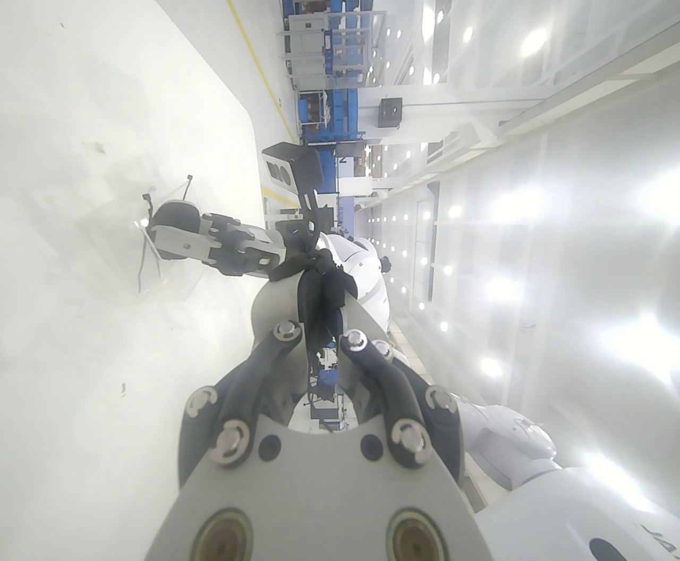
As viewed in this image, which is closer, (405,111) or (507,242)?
(507,242)

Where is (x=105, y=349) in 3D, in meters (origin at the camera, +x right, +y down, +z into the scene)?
(-0.186, 0.060, 0.199)

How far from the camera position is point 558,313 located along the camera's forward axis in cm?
437.9

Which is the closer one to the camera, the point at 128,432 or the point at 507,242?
the point at 128,432

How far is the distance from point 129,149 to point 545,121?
7102 mm

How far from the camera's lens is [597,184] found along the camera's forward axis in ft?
13.069

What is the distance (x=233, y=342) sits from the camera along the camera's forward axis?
0.447 m

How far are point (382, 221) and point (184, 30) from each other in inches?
250.90

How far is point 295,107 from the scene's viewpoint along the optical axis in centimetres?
531.8

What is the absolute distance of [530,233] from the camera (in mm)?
4758

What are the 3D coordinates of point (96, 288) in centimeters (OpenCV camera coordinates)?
(-18.9, 0.8, 19.4)

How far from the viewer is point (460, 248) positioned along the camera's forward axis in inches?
236.27

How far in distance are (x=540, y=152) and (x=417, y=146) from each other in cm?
286.4

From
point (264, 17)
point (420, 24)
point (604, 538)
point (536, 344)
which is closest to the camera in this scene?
point (604, 538)

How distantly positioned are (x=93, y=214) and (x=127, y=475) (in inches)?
9.02

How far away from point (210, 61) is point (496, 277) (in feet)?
19.825

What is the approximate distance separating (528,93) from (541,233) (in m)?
2.858

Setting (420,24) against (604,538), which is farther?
(420,24)

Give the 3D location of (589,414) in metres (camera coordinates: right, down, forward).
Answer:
(4.467, 2.317, 4.030)

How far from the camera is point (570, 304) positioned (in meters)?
4.237

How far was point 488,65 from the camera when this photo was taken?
5.036 m

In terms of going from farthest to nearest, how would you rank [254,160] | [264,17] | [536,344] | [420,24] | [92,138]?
[420,24] → [536,344] → [264,17] → [254,160] → [92,138]

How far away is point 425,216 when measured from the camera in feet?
22.556
